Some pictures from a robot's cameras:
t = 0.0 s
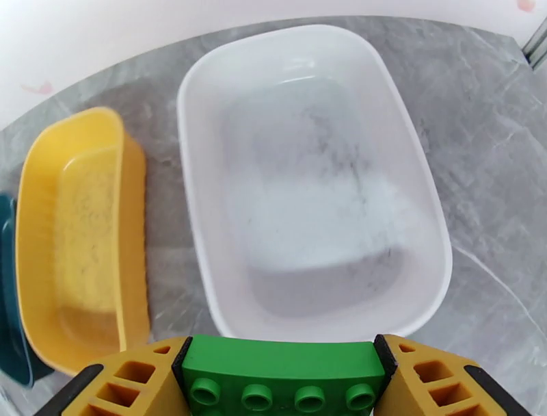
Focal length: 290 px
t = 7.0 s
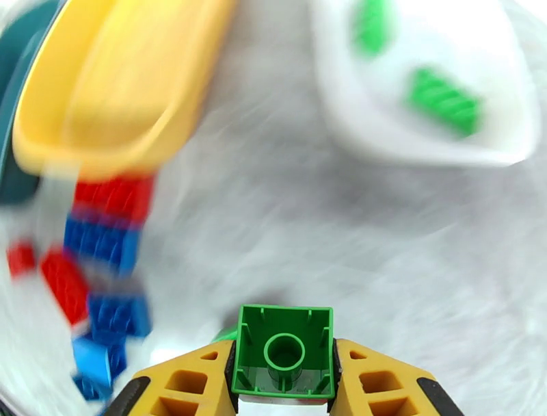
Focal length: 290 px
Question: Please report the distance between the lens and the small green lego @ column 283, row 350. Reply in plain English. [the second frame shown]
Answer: The estimated depth of the small green lego @ column 283, row 350 from the camera is 0.087 m.

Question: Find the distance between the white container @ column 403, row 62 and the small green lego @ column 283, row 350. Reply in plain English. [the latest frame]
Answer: The 3D distance between the white container @ column 403, row 62 and the small green lego @ column 283, row 350 comes to 0.227 m.

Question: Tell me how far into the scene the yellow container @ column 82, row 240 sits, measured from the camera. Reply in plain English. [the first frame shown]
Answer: From where the picture was taken, the yellow container @ column 82, row 240 is about 0.254 m away.

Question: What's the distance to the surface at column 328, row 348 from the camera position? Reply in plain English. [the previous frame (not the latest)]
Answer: The surface at column 328, row 348 lies at roughly 0.069 m from the camera.

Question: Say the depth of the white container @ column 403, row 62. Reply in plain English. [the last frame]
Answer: The camera is separated from the white container @ column 403, row 62 by 0.200 m.

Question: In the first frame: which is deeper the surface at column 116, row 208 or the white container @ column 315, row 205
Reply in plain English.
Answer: Of the surface at column 116, row 208 and the white container @ column 315, row 205, the one sitting further away is the white container @ column 315, row 205.

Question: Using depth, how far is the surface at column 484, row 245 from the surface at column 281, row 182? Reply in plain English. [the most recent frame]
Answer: From the surface at column 484, row 245 to the surface at column 281, row 182 it is 0.177 m.

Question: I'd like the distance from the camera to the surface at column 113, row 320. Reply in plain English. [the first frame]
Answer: The camera sees the surface at column 113, row 320 at a depth of 0.237 m.

